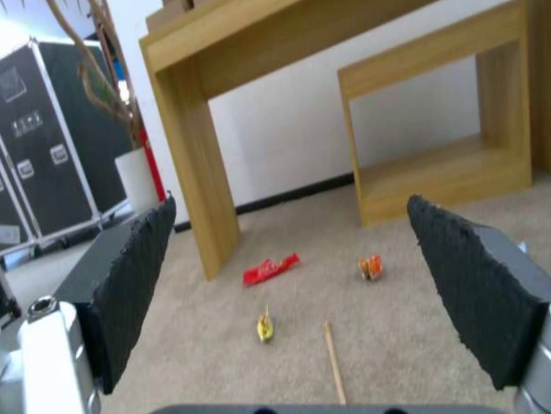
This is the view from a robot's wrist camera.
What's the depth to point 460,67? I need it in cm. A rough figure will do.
142
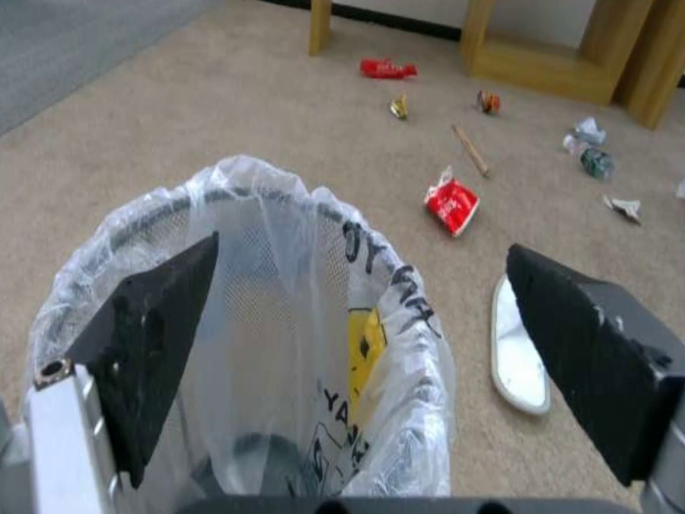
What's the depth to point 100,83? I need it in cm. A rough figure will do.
107
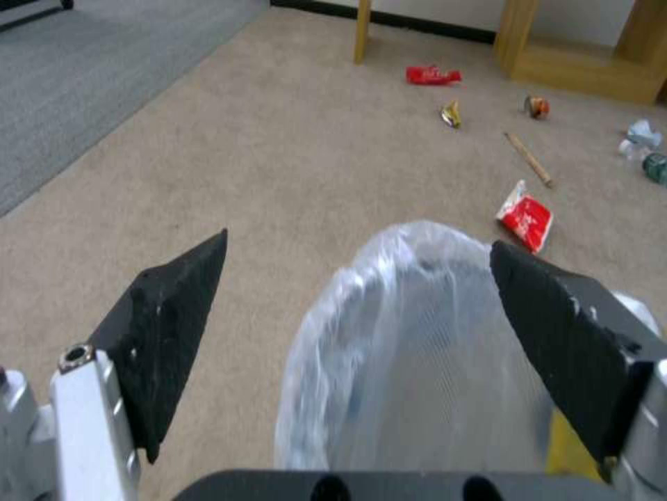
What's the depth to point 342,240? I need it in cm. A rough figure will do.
68
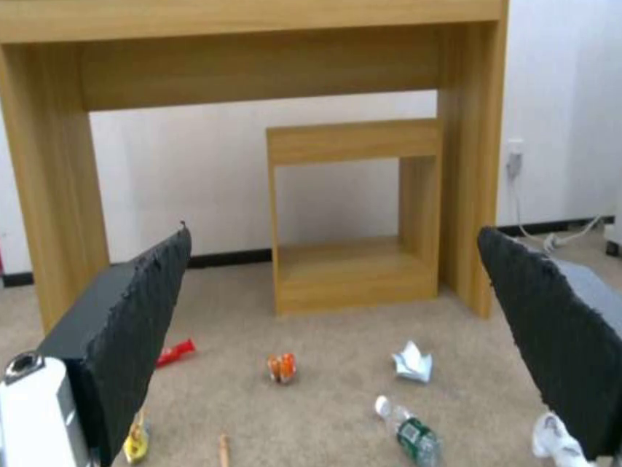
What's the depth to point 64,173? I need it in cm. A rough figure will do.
109
